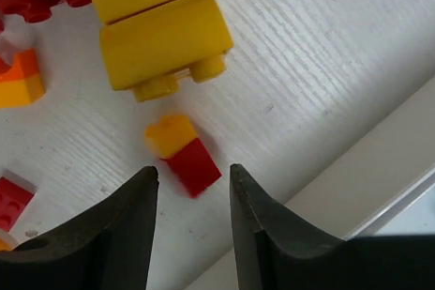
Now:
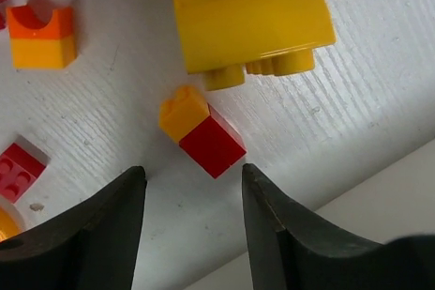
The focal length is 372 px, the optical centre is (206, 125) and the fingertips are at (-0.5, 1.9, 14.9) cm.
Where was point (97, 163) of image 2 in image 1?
[79, 185]
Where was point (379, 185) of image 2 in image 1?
[341, 167]
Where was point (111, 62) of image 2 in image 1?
[76, 92]
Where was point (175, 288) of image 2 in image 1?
out of view
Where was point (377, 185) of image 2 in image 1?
[339, 167]
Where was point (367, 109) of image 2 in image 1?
[318, 99]
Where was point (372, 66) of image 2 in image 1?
[314, 59]
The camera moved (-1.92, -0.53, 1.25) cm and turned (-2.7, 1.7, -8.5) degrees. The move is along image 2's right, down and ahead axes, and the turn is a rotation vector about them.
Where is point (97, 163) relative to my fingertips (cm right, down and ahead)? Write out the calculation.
In image 1: (79, 185)
Lens distortion: small
With the camera's turn undone = (79, 185) rotated by (2.7, -1.7, 8.5) degrees = (61, 147)
Disparity in x = 61 − 97 = -36 px
Pixels from centre = 61 − 206 = -145 px
Depth = (focal length × move right − pixels from centre × move ahead) ÷ disparity = (372 × (-1.92) − (-145) × 1.25) ÷ (-36) = (-714.24 − (-181.25)) ÷ (-36) = -532.99 ÷ (-36) = 14.8 cm
Right of the camera = (x − centre x) × depth ÷ focal length = (97 − 206) × 14.8 ÷ 372 = -4.3 cm
Down from the camera = (y − centre y) × depth ÷ focal length = (163 − 125) × 14.8 ÷ 372 = 1.5 cm
Offset = (right, down, depth) − fingertips = (-4.3, 1.5, 14.8) − (-0.5, 1.9, 14.9) = (-3.8, -0.4, -0.1) cm
Would closing now pinch that exact spot? maybe
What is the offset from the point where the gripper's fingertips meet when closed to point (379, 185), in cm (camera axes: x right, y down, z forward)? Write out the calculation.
In image 1: (341, 167)
Lens distortion: small
With the camera's turn undone = (341, 167) rotated by (2.7, -1.7, 8.5) degrees = (322, 167)
Disparity in x = 322 − 379 = -57 px
Pixels from centre = 322 − 206 = 116 px
Depth = (focal length × move right − pixels from centre × move ahead) ÷ disparity = (372 × (-1.92) − 116 × 1.25) ÷ (-57) = (-714.24 − 145) ÷ (-57) = -859.24 ÷ (-57) = 15.1 cm
Right of the camera = (x − centre x) × depth ÷ focal length = (379 − 206) × 15.1 ÷ 372 = 7.0 cm
Down from the camera = (y − centre y) × depth ÷ focal length = (185 − 125) × 15.1 ÷ 372 = 2.4 cm
Offset = (right, down, depth) − fingertips = (7.0, 2.4, 15.1) − (-0.5, 1.9, 14.9) = (7.5, 0.5, 0.2) cm
Would closing now pinch that exact spot? no
